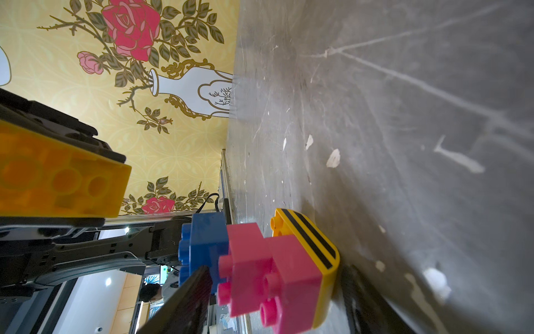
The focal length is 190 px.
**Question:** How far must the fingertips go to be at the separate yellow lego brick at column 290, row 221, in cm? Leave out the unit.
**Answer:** 2.6

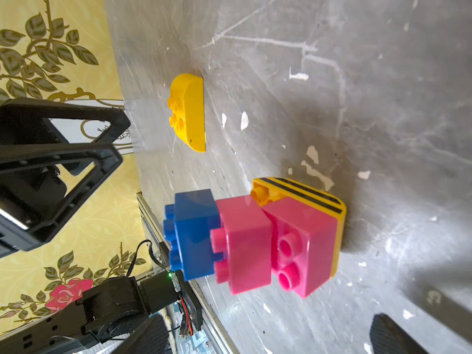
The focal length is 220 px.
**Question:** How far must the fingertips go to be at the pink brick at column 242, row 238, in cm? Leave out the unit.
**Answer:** 3.7

